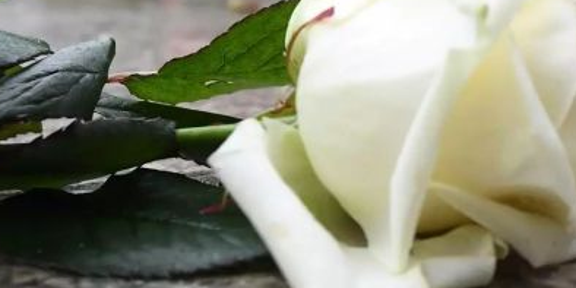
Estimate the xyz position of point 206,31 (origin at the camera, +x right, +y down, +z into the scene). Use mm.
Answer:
(-63, -88, 1079)

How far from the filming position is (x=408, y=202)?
1.07 ft

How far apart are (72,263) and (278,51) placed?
0.10m

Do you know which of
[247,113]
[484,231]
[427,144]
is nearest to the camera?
[427,144]

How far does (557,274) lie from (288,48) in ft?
0.35

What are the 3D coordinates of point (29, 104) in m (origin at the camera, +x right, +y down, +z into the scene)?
(-0.07, -0.01, 0.39)

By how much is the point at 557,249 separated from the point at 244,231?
0.30 ft

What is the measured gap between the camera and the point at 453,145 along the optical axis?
1.16 feet

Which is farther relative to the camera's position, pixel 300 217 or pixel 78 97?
pixel 78 97

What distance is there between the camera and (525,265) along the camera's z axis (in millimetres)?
418

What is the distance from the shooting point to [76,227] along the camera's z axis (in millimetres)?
404

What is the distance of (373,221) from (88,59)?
0.11m

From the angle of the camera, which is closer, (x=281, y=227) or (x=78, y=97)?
(x=281, y=227)

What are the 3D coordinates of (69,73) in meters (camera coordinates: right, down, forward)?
(-0.06, -0.02, 0.41)

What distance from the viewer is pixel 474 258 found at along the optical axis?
0.38 meters

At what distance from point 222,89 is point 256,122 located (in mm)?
81

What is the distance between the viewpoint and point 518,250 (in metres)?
0.39

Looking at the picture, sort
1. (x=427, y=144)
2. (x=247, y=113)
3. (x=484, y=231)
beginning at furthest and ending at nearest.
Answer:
(x=247, y=113) > (x=484, y=231) > (x=427, y=144)

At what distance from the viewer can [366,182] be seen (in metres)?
0.35

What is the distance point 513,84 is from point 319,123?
5cm

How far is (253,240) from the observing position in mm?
390

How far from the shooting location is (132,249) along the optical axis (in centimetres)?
39
